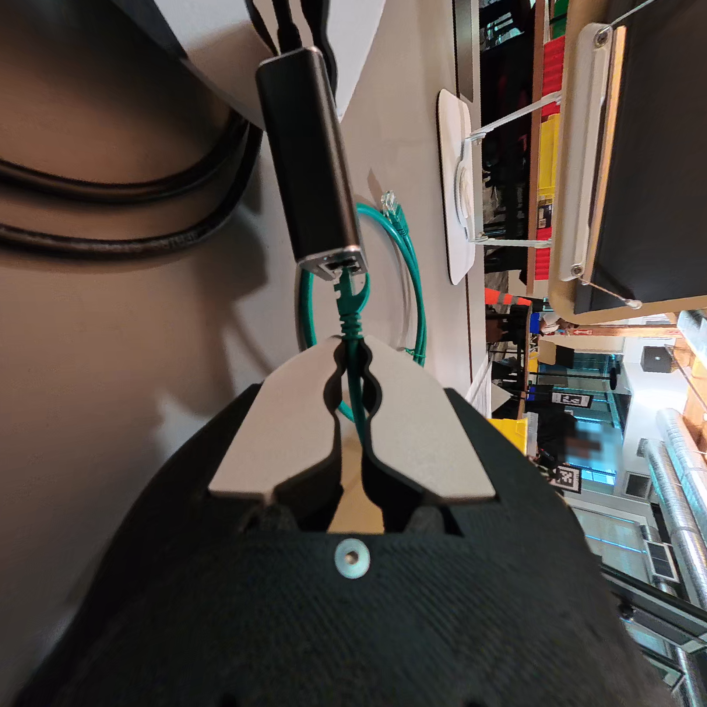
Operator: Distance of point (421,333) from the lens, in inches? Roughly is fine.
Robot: 11
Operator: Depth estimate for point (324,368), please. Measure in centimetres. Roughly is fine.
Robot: 10
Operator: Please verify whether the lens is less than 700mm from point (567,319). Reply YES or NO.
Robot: YES
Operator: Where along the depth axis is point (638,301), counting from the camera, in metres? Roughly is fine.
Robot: 0.33
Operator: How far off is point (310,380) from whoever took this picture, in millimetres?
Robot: 98
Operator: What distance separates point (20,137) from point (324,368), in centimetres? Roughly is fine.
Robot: 10
